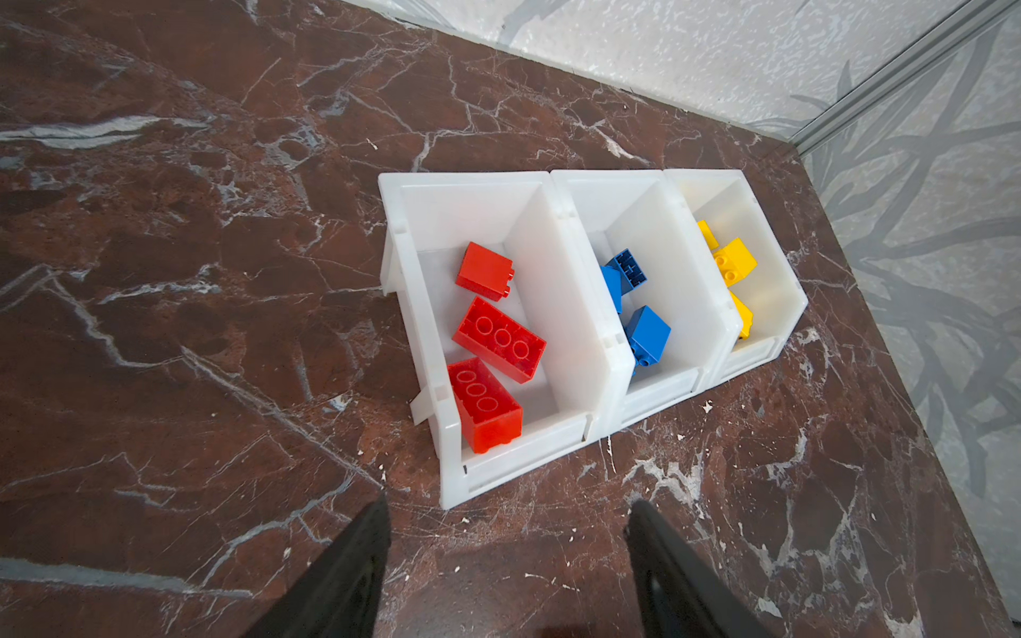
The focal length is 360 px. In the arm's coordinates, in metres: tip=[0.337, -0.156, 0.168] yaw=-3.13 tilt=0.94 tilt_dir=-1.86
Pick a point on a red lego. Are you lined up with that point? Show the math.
Red lego: at (491, 335)
Going straight down, the gripper lands at: (410, 504)
Offset right in the image ≈ 0.045 m
Offset up in the image ≈ 0.105 m
Image right, in the arm's axes = (cos(yaw), sin(yaw)) = (cos(-3.13), sin(-3.13)) = (-1.000, -0.012)
Image up, in the arm's axes = (-sin(yaw), cos(yaw)) = (0.012, -1.000)
Move = offset right · image right + offset up · image up = 0.045 · (-1.000, -0.012) + 0.105 · (0.012, -1.000) = (-0.044, -0.106) m
New position = tip + move = (0.337, -0.156) + (-0.044, -0.106) = (0.293, -0.262) m
Length of the move = √((-0.044)² + (-0.106)²) = 0.115 m
Lined up (within 0.02 m)? 0.115 ≥ 0.02, so no
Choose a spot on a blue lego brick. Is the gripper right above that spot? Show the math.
Blue lego brick: at (622, 262)
Going straight down, the gripper lands at: (410, 504)
Offset right in the image ≈ 0.164 m
Offset up in the image ≈ 0.183 m
Image right, in the arm's axes = (cos(yaw), sin(yaw)) = (cos(-3.13), sin(-3.13)) = (-1.000, -0.012)
Image up, in the arm's axes = (-sin(yaw), cos(yaw)) = (0.012, -1.000)
Move = offset right · image right + offset up · image up = 0.164 · (-1.000, -0.012) + 0.183 · (0.012, -1.000) = (-0.162, -0.185) m
New position = tip + move = (0.337, -0.156) + (-0.162, -0.185) = (0.175, -0.341) m
Length of the move = √((-0.162)² + (-0.185)²) = 0.246 m
Lined up (within 0.02 m)? 0.246 ≥ 0.02, so no
